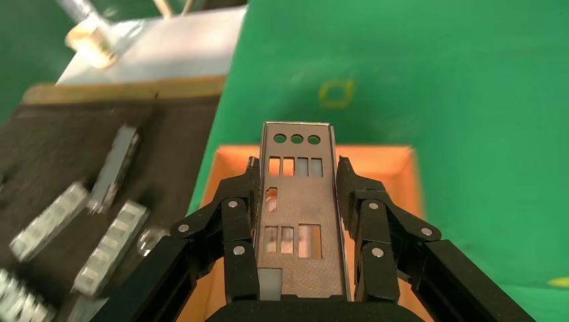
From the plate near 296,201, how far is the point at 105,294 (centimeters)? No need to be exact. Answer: 37 cm.
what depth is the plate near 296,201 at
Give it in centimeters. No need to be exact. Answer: 16 cm.
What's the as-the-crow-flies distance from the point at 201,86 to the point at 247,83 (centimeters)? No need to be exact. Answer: 18 cm.
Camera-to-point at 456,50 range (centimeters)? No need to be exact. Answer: 36 cm.
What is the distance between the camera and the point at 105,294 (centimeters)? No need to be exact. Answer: 39 cm.
